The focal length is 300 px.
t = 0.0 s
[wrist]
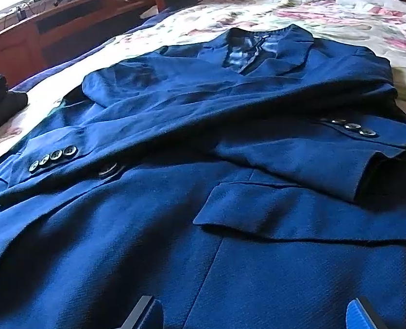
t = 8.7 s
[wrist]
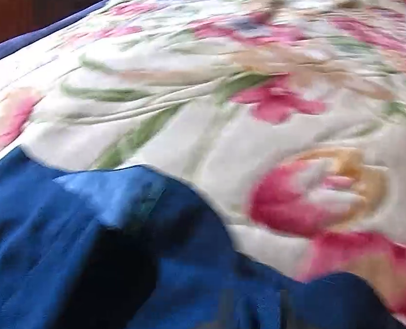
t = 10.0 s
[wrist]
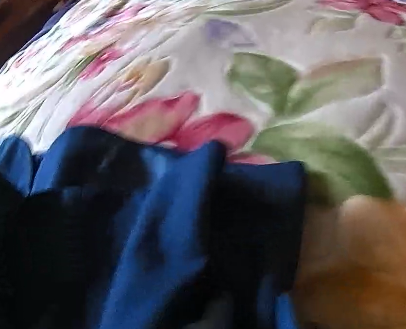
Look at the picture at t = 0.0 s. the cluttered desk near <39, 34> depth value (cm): 117.1
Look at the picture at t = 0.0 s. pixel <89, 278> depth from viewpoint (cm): 13.0
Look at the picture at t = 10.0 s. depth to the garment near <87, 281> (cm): 13.8
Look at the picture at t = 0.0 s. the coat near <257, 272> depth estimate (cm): 13.2
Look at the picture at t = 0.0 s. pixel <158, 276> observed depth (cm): 13.8
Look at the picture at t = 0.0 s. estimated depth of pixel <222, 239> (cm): 15.3
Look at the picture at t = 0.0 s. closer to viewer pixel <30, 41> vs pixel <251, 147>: pixel <251, 147>
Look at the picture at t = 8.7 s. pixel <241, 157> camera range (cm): 25.6
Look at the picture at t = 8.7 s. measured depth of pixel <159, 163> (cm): 25.5
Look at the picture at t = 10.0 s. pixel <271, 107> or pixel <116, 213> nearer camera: pixel <116, 213>
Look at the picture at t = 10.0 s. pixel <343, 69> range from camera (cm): 21.7
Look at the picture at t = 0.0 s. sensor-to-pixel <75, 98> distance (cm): 39.5
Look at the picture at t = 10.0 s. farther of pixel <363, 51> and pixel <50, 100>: pixel <50, 100>
